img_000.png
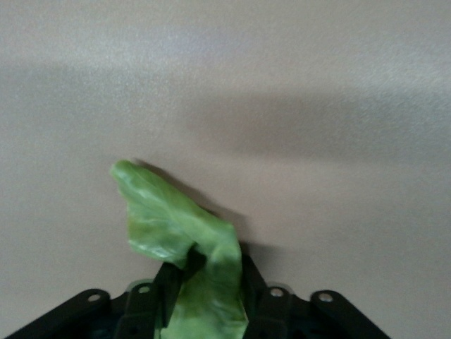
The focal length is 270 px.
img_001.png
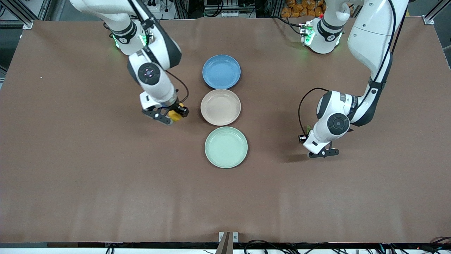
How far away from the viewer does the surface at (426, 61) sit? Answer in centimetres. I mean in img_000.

11.5 cm

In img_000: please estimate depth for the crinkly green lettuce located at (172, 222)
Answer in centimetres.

13.4 cm

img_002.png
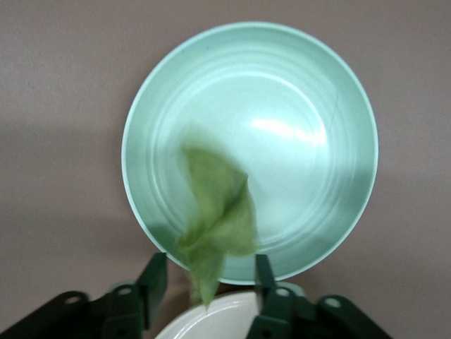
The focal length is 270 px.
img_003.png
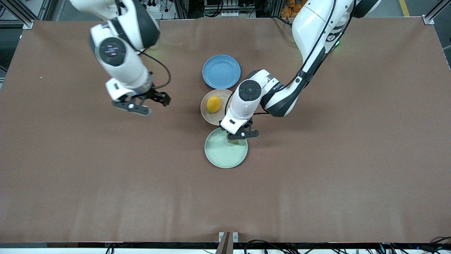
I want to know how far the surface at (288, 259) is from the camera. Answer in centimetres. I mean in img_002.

21.7 cm

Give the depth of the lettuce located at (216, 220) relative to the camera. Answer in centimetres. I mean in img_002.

20.4 cm

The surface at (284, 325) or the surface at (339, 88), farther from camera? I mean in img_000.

the surface at (339, 88)

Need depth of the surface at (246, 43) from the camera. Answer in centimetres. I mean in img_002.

19.6 cm

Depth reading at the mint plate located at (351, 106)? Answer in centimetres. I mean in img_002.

21.1 cm

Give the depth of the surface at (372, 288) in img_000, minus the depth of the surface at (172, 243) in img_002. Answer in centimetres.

-5.6 cm

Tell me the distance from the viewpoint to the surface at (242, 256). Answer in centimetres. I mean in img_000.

15.0 cm

